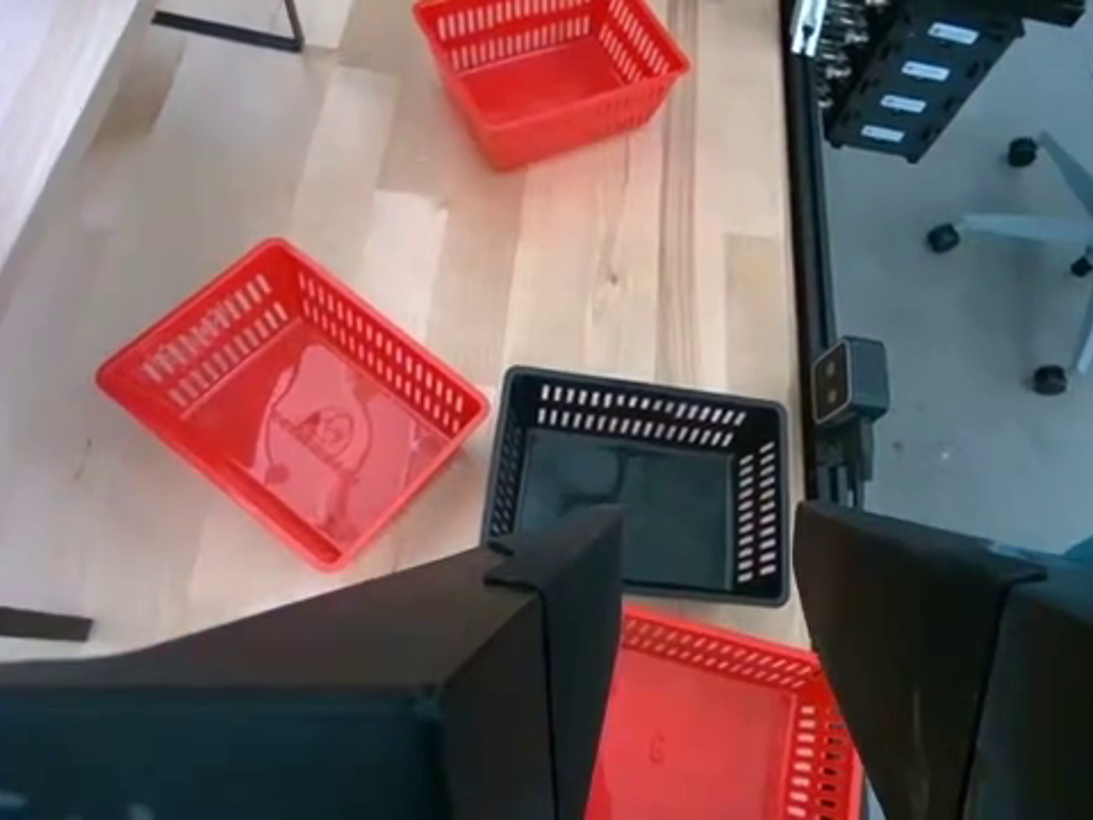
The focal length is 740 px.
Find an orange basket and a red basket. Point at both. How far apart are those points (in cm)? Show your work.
Orange basket: pixel (727, 741), depth ≈ 39.8 cm
Red basket: pixel (276, 383), depth ≈ 42.7 cm
Difference across the image ≈ 32.4 cm
Depth difference = 42.7 - 39.8 = 2.9 cm
Straight-line distance = sqrt(difference across the image^2 + depth difference^2) = sqrt(32.4^2 + 2.9^2) = 32.5 cm
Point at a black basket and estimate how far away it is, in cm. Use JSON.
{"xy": [666, 452], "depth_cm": 45.7}
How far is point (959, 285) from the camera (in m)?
1.617
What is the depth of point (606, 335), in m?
0.481
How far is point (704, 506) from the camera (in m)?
0.448
